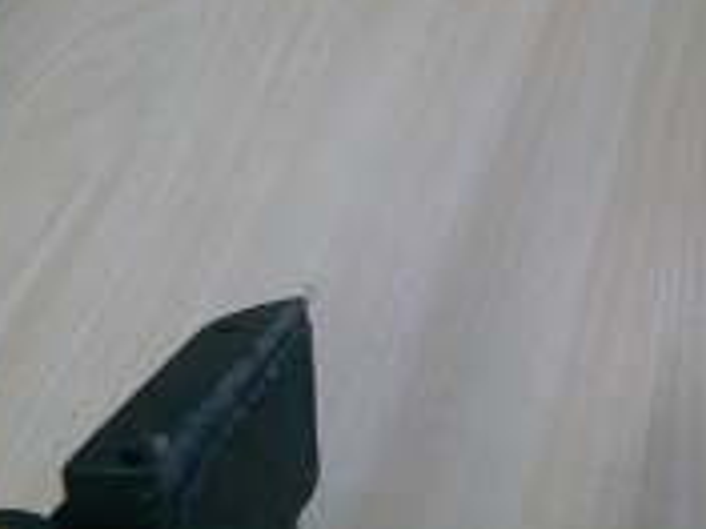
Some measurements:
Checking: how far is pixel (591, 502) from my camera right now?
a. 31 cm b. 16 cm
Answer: b
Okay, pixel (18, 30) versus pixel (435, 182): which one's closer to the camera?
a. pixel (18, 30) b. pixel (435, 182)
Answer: b
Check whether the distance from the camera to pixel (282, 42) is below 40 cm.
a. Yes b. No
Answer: a
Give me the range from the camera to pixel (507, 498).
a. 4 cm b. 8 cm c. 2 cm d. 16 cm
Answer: d
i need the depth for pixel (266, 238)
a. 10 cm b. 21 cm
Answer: b
